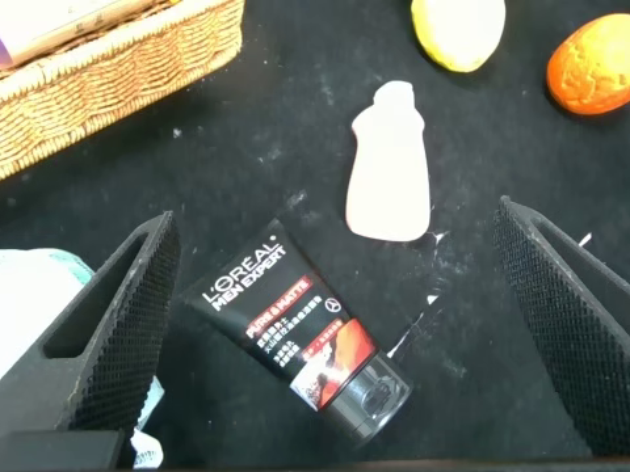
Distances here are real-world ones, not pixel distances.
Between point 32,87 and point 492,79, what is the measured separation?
1.110 feet

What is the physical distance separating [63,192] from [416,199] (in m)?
0.21

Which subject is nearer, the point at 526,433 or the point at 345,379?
the point at 345,379

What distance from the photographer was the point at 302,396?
0.22 metres

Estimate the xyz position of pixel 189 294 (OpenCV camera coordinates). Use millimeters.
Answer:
(-73, 34, 244)

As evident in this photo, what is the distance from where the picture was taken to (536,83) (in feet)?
1.24

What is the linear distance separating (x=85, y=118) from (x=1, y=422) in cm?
22.3

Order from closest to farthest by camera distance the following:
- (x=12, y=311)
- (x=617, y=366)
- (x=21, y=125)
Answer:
1. (x=617, y=366)
2. (x=12, y=311)
3. (x=21, y=125)

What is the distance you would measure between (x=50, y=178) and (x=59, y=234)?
0.115 feet

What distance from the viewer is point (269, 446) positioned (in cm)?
23.2

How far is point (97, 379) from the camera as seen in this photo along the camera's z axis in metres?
0.07

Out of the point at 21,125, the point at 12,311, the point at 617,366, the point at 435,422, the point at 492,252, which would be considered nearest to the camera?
the point at 617,366

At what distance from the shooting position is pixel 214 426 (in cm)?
22.8

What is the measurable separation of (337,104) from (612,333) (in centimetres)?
26.4

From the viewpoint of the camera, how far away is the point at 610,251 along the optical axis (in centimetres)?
34.4

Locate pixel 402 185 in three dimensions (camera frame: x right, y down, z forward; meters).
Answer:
(0.056, -0.032, 0.274)

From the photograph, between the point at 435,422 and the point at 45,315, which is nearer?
the point at 45,315

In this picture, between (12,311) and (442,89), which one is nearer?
(12,311)

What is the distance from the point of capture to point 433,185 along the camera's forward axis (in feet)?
1.03

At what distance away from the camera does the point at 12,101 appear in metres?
0.19

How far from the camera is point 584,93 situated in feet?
1.14

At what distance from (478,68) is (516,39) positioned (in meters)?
0.06

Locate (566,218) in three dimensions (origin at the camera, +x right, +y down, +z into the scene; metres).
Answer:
(0.200, -0.014, 0.341)
